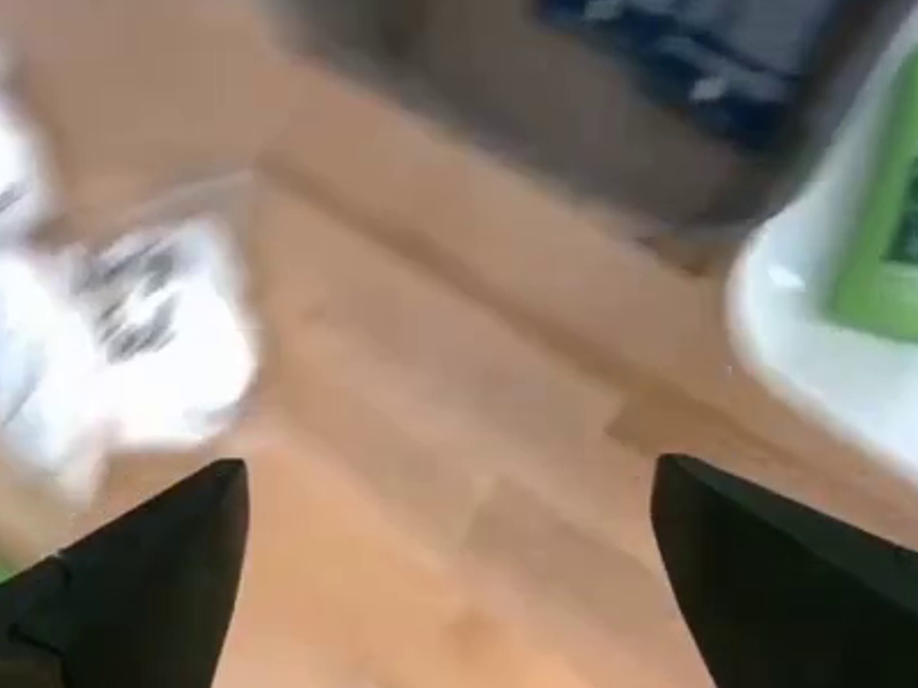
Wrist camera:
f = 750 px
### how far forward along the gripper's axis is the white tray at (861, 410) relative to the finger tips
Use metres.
0.109

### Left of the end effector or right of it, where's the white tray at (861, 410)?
right

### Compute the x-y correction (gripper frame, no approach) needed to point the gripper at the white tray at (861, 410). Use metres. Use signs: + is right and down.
0.128, 0.033

